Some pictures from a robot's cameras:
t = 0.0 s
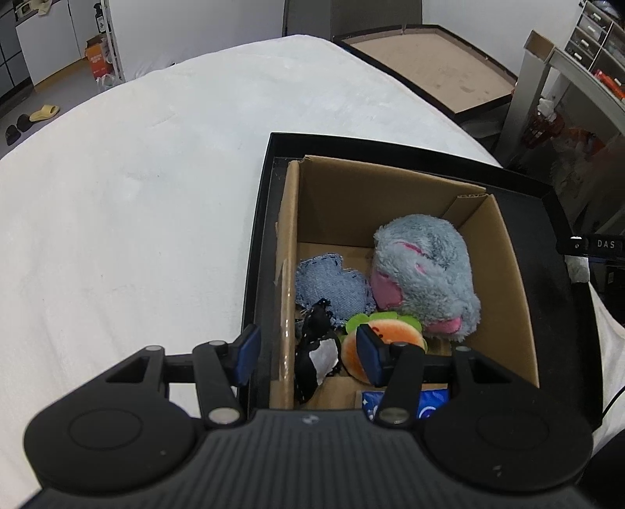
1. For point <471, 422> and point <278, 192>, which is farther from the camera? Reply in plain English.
Point <278, 192> sits farther back.
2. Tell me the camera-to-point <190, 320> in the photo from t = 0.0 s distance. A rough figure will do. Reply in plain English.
It's 22 centimetres away.
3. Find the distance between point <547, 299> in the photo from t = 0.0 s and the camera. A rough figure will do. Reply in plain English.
26 centimetres from the camera.
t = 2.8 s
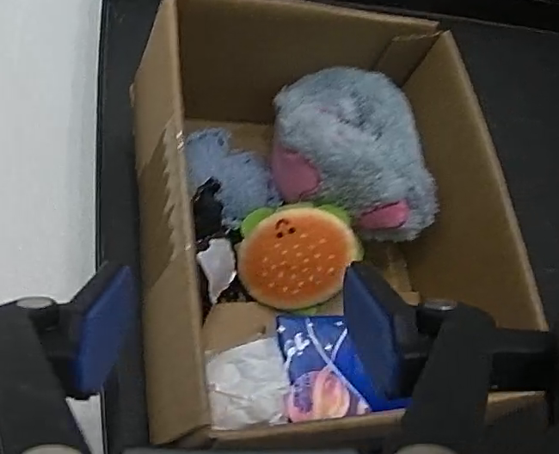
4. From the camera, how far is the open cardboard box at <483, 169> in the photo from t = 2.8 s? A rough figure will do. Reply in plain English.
Estimated at 30 centimetres.
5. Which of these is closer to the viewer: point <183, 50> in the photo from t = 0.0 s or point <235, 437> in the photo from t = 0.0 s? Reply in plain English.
It's point <235, 437> in the photo from t = 0.0 s.
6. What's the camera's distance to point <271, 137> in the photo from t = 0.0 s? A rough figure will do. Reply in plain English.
Approximately 29 centimetres.
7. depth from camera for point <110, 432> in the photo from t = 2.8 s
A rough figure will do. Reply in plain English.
The camera is 28 centimetres from point <110, 432> in the photo from t = 2.8 s.
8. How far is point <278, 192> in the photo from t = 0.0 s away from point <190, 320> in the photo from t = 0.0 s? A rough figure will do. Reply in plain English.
They're about 15 centimetres apart.
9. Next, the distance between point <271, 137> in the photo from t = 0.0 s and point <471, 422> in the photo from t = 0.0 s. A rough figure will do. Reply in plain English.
Just about 30 centimetres.
